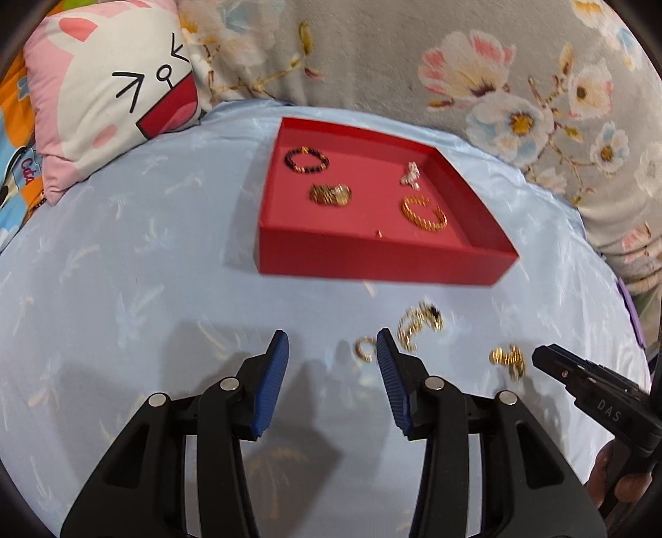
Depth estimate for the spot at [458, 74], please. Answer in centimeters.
33.2 centimeters
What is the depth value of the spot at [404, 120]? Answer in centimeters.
45.4 centimeters
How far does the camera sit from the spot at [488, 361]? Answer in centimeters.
17.6 centimeters
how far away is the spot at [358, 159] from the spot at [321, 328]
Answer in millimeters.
274 millimeters
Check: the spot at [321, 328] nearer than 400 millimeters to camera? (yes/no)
yes
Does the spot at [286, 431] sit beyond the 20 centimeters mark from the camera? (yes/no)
no
